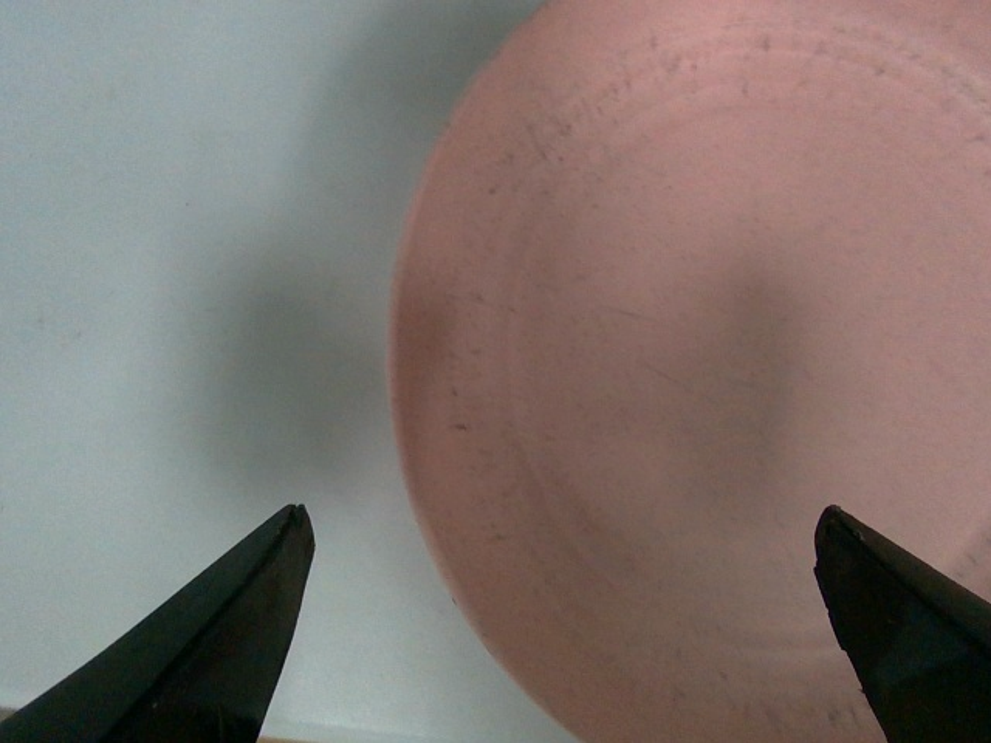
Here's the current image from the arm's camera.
In the gripper's frame, what is the left/right and up/down move toward the pink plate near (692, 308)?
right by 4.7 centimetres; up by 0.1 centimetres
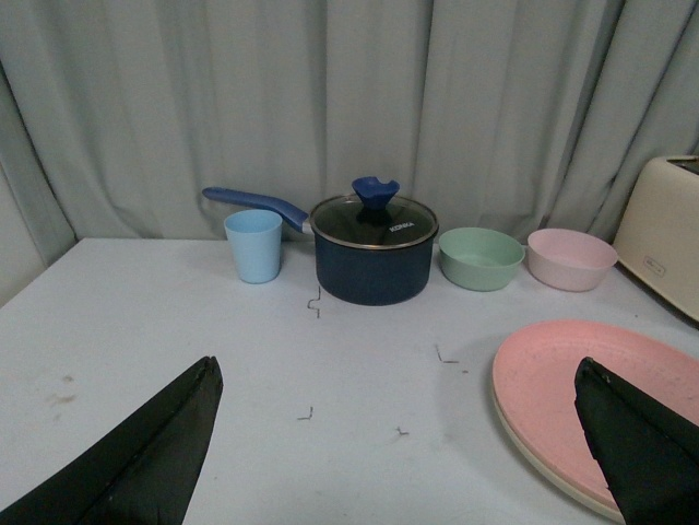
In the gripper's frame, what is the left/right and up/down move toward the pink plate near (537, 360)?
right by 19.1 centimetres; down by 24.4 centimetres
